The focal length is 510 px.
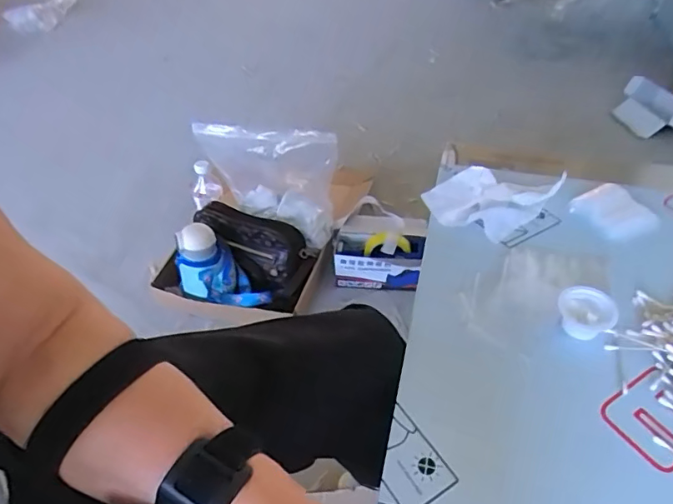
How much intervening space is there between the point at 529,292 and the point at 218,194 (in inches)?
33.22

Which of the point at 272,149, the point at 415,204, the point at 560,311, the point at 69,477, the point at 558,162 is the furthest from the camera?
the point at 415,204

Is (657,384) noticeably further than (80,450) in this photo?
Yes

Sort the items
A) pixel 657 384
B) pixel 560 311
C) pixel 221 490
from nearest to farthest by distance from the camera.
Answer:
pixel 221 490 < pixel 657 384 < pixel 560 311

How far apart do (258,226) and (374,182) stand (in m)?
0.466

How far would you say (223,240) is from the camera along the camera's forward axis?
109.0 cm

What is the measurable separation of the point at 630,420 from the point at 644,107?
1.537 meters

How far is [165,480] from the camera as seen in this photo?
0.836 ft

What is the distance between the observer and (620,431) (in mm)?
406

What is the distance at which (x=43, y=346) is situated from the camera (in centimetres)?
26.9

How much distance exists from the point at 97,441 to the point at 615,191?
61.3cm

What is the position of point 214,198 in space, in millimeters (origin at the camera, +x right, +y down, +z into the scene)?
(-270, -120, 1170)

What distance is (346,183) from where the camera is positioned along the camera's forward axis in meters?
1.441

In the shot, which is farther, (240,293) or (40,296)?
(240,293)

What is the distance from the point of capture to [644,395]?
1.385ft

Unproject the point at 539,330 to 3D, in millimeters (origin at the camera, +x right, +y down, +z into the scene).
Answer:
(203, 78, 486)

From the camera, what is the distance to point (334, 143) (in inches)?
38.07

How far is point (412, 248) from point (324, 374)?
687 millimetres

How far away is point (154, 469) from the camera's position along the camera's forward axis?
26.2 centimetres

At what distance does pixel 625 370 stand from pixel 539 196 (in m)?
0.247

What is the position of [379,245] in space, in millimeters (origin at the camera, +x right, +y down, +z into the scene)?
(93, -14, 1081)

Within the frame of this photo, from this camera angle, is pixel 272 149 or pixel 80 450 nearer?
pixel 80 450

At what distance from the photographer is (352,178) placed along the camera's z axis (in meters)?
1.436
